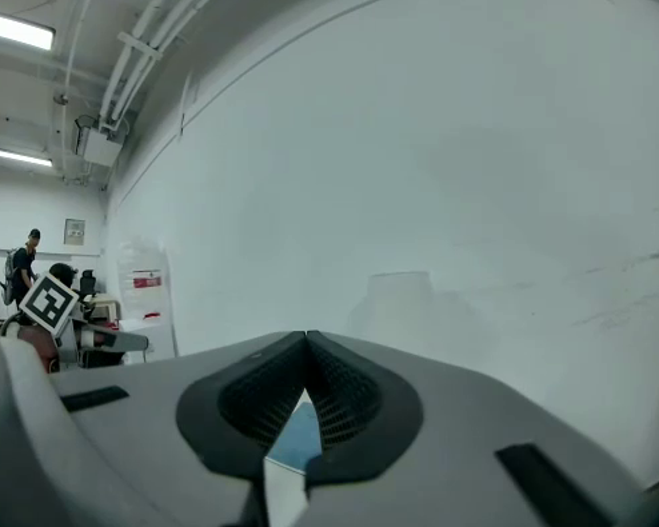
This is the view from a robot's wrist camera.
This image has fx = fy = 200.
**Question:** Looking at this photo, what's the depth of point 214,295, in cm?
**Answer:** 80.3 cm.

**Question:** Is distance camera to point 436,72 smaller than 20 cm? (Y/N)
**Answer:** N.

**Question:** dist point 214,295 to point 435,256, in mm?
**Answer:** 841 mm.

